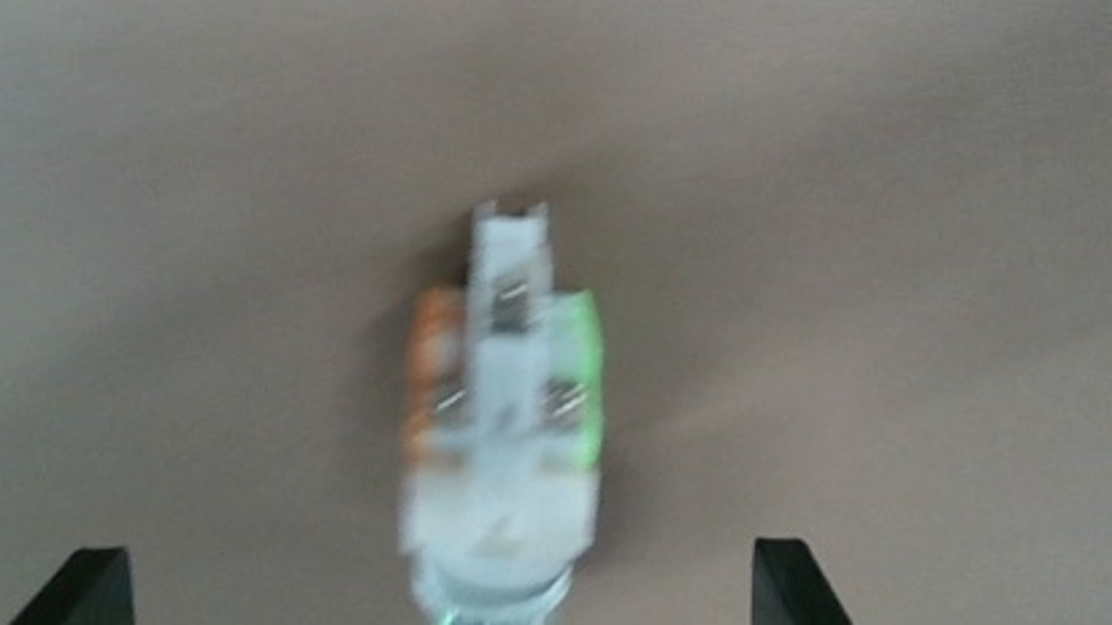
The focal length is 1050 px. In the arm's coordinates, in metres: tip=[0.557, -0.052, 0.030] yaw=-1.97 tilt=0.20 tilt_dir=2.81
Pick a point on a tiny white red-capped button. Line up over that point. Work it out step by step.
Tiny white red-capped button: at (499, 461)
Spot straight below the gripper: (450, 533)
Gap right in the image ≈ 0.008 m
Gap up in the image ≈ 0.013 m
Image right, in the arm's axes = (cos(yaw), sin(yaw)) = (cos(-1.97), sin(-1.97)) = (-0.389, -0.921)
Image up, in the arm's axes = (-sin(yaw), cos(yaw)) = (0.921, -0.389)
Move = gap right × image right + gap up × image up = 0.008 × (-0.389, -0.921) + 0.013 × (0.921, -0.389) = (0.009, -0.012) m
New position = tip + move = (0.557, -0.052) + (0.009, -0.012) = (0.566, -0.064) m
Distance to move = √(0.009² + (-0.012)²) = 0.015 m
Lined up to begin with (within 0.02 m)? 0.015 < 0.02, so yes
